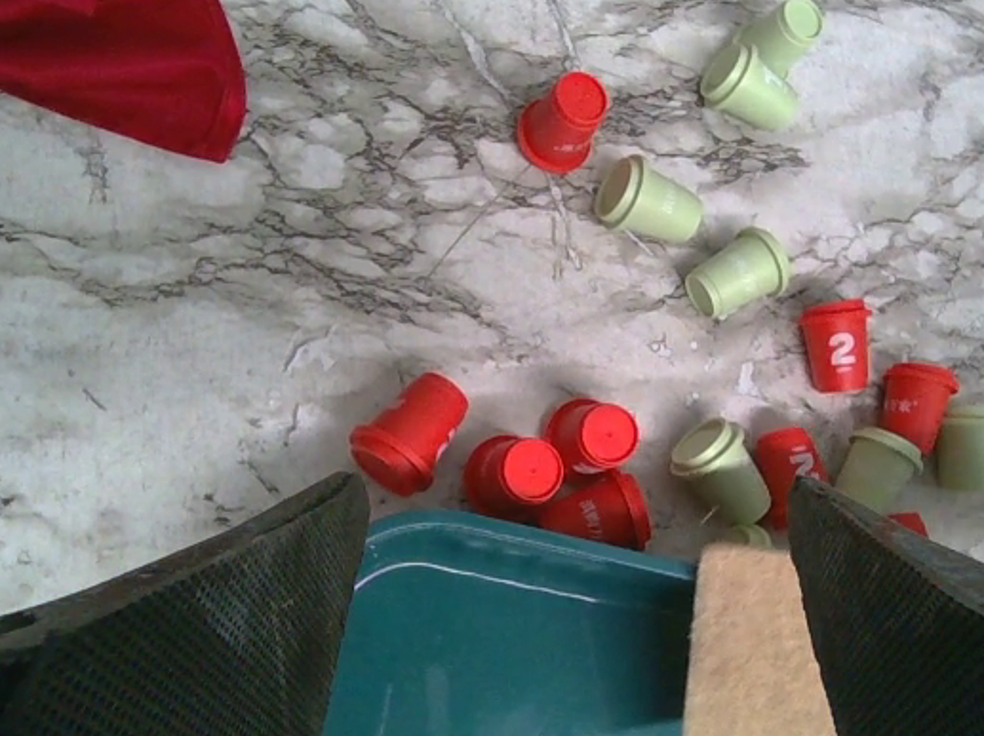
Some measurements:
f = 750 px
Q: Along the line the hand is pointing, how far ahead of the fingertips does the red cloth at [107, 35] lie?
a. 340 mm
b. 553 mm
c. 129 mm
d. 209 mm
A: d
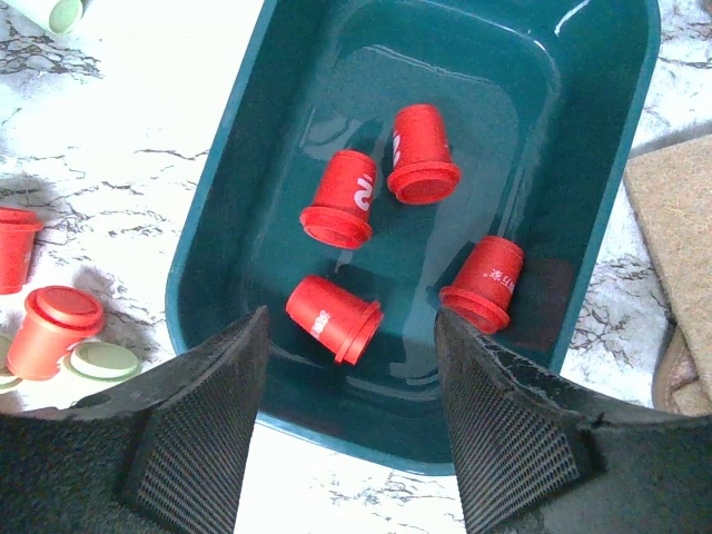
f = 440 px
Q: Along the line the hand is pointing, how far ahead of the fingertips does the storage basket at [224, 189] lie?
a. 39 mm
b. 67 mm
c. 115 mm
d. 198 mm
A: b
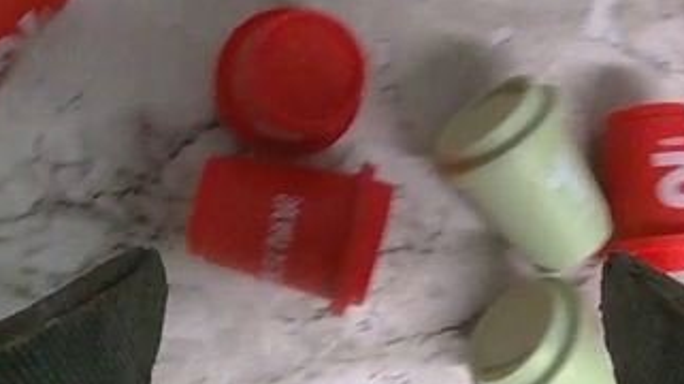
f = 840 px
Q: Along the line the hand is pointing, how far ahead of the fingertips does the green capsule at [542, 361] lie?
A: 6 mm
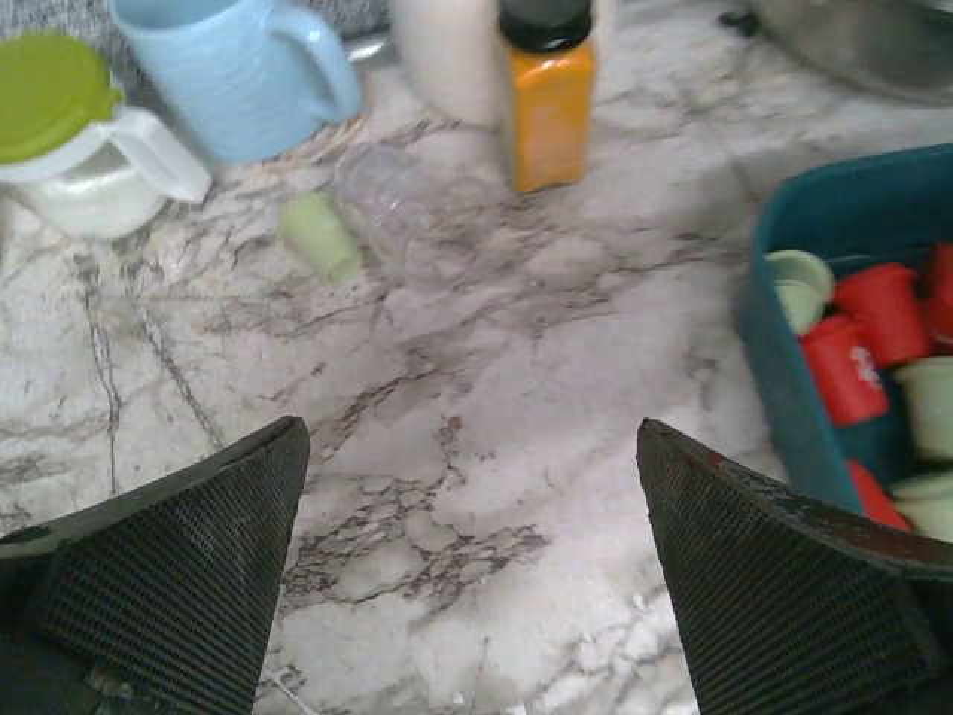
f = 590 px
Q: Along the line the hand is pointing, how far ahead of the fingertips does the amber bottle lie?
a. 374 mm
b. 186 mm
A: b
